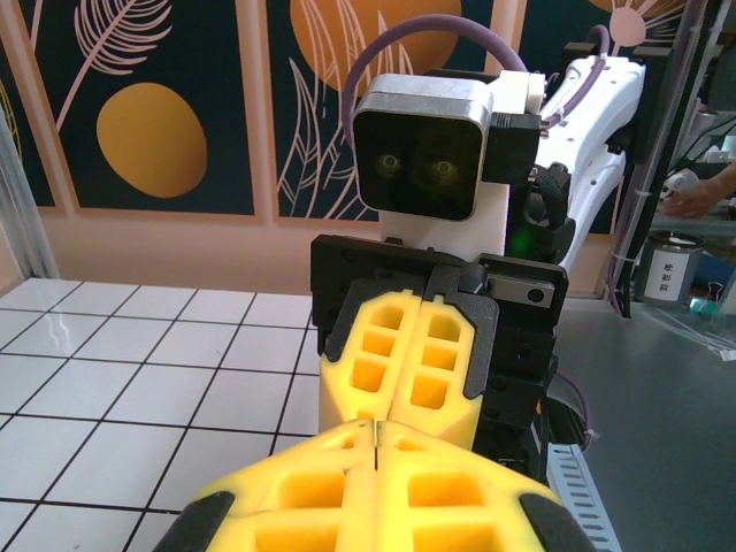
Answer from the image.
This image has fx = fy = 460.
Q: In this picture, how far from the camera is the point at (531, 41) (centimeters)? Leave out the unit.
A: 61.6
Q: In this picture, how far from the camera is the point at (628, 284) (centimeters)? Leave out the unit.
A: 73.8
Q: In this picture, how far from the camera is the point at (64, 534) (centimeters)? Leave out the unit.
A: 39.5
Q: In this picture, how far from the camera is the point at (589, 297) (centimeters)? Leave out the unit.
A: 77.7
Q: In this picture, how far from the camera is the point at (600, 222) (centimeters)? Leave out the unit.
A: 72.8
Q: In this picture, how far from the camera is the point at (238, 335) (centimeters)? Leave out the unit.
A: 65.6
